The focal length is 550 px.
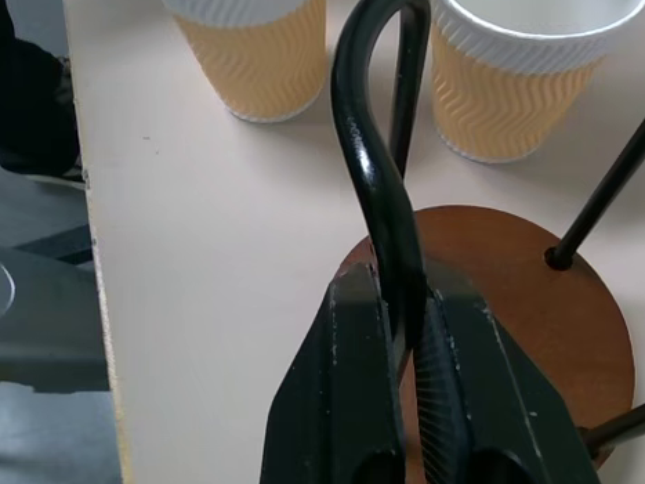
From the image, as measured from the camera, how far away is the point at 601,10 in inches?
7.66

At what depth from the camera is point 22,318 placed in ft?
1.227

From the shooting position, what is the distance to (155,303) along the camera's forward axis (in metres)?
0.231

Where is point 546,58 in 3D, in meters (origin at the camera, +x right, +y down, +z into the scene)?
(0.073, -0.060, 0.174)

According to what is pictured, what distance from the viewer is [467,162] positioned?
0.244 metres

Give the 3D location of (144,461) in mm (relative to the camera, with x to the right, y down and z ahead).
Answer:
(-67, 82, 208)

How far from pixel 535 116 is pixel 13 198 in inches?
45.96

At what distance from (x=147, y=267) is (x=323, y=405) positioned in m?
0.190

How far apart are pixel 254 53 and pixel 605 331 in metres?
0.166

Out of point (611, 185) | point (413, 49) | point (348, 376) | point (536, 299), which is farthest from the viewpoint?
point (536, 299)

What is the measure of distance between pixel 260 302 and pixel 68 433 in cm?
85.1

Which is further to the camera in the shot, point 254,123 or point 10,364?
point 10,364

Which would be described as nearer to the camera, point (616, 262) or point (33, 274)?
point (616, 262)

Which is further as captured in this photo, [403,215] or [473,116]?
[473,116]

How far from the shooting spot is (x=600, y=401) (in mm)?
184

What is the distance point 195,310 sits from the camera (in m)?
0.228

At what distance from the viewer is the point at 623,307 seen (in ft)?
0.687

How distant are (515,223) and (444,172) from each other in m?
0.045

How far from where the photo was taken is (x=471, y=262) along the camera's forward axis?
0.205 metres

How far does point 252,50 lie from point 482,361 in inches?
6.93

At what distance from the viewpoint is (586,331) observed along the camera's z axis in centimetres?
19.0

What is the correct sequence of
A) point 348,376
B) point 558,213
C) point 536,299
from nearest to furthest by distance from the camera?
1. point 348,376
2. point 536,299
3. point 558,213

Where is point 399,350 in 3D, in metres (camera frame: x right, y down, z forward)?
(0.012, 0.017, 0.085)
